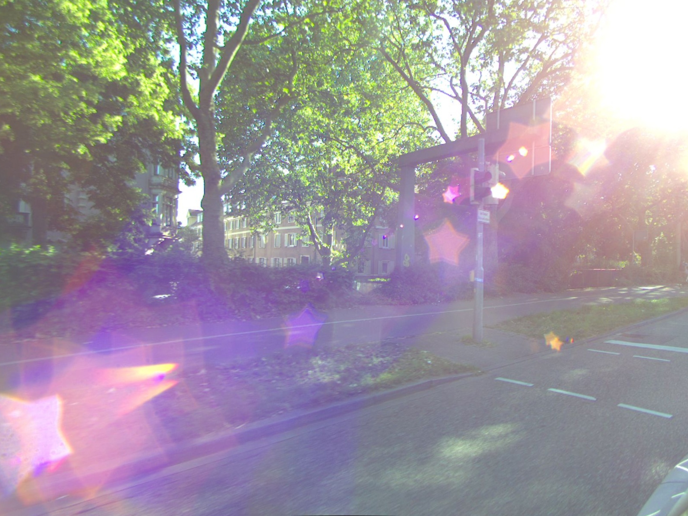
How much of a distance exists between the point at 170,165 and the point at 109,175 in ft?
11.8

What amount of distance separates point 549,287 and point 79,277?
18.2 m

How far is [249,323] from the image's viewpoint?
27.6 feet

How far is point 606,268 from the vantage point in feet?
86.2

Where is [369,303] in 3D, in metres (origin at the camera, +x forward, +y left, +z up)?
(12.65, -0.75, -1.29)

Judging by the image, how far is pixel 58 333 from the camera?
701 centimetres

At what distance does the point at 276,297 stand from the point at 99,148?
15110 mm

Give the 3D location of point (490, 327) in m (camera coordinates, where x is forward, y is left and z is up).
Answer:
(9.03, -3.11, -1.41)

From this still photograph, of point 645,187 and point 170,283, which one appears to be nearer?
point 170,283

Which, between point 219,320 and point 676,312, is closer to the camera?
point 219,320

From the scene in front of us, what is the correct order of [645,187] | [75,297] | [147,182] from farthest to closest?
[147,182] > [645,187] > [75,297]

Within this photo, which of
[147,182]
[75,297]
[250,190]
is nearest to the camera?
[75,297]

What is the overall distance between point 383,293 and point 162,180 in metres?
25.3

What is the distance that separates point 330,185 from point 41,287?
23450mm

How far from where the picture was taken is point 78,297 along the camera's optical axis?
8.56 metres

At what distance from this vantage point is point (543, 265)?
19251mm

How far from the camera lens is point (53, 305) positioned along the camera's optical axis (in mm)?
7167

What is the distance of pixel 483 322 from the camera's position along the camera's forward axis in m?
9.45

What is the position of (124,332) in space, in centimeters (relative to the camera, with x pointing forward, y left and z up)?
(727, 371, -121)

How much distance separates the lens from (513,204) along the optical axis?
18779mm

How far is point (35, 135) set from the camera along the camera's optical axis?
14.1 metres

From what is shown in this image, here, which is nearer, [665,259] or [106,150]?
[106,150]

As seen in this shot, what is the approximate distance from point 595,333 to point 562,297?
7153 mm
